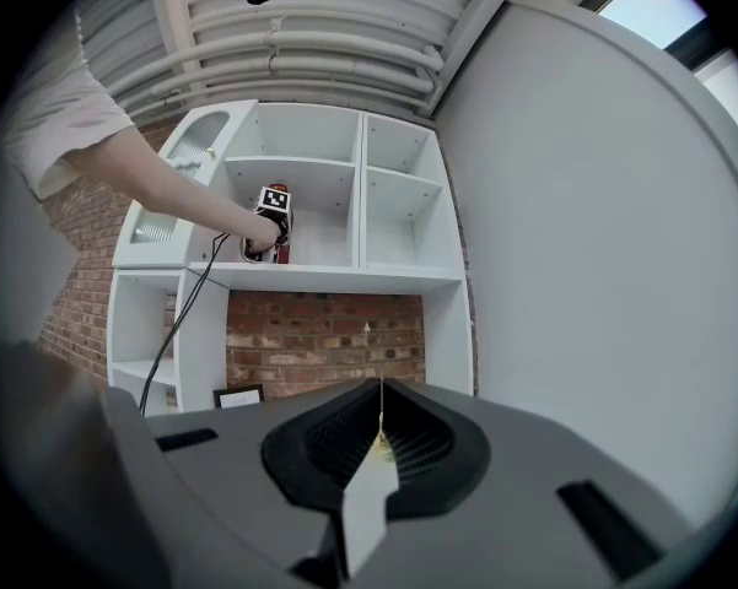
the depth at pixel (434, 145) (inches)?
22.5 in
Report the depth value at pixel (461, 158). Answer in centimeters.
84.7 cm
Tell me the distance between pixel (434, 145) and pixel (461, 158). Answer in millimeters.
444 mm
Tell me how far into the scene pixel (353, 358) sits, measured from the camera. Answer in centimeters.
67.4 cm
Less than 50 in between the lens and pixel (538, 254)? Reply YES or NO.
YES
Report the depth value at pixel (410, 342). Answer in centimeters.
73.5 cm
